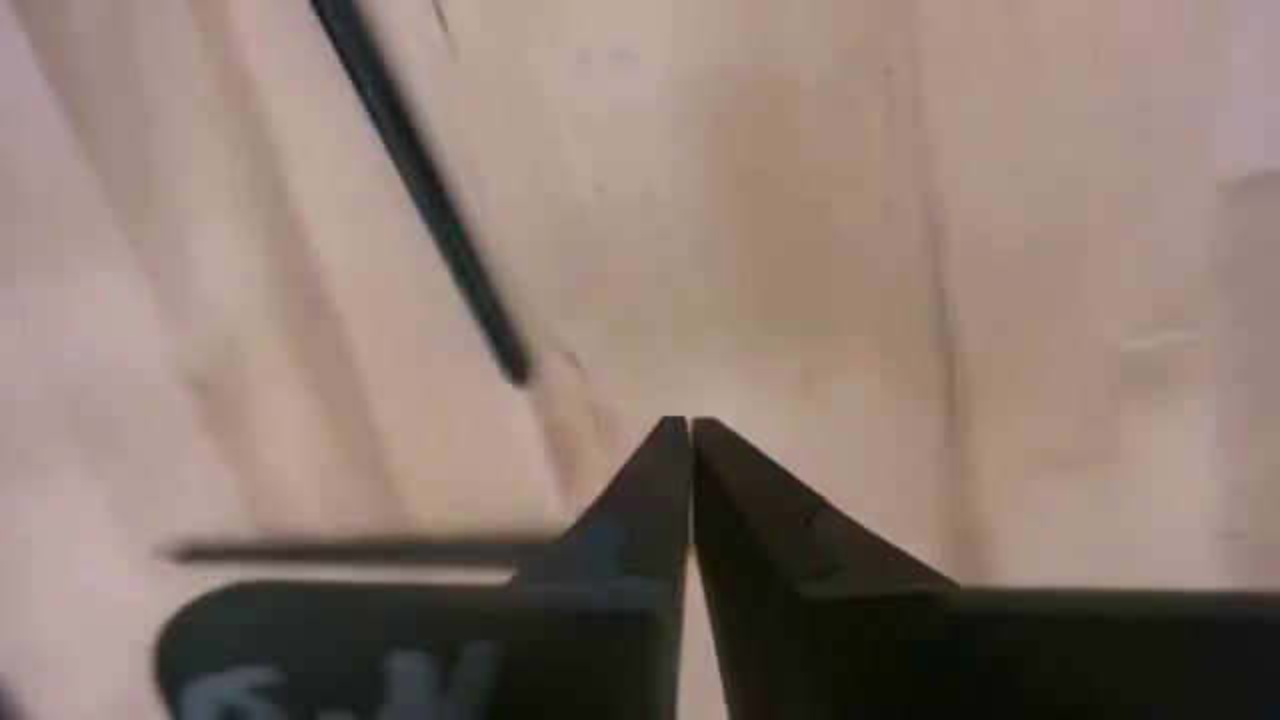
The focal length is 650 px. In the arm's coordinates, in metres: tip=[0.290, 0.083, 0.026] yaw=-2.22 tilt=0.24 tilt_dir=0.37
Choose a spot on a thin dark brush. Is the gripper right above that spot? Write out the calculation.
Thin dark brush: pixel (431, 201)
Where the gripper would land: (716, 409)
Gap right in the picture ≈ -0.062 m
Gap up in the picture ≈ 0.045 m
Picture right, in the arm's axes = (cos(yaw), sin(yaw)) = (cos(-2.22), sin(-2.22)) = (-0.605, -0.797)
Picture up, in the arm's axes = (-sin(yaw), cos(yaw)) = (0.797, -0.605)
Move = gap right × picture right + gap up × picture up = -0.062 × (-0.605, -0.797) + 0.045 × (0.797, -0.605) = (0.073, 0.022) m
Goal = tip + move = (0.290, 0.083) + (0.073, 0.022) = (0.363, 0.105) m
Length of the move = √(0.073² + 0.022²) = 0.076 m
Lined up (within 0.02 m)? 0.076 ≥ 0.02, so no
